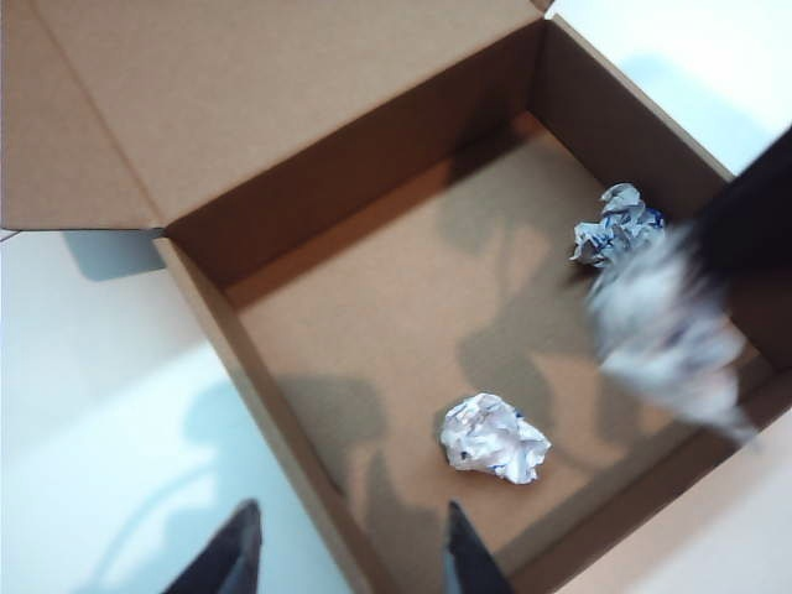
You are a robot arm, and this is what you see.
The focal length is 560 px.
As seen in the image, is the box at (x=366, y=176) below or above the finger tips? above
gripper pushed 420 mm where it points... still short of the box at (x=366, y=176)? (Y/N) N
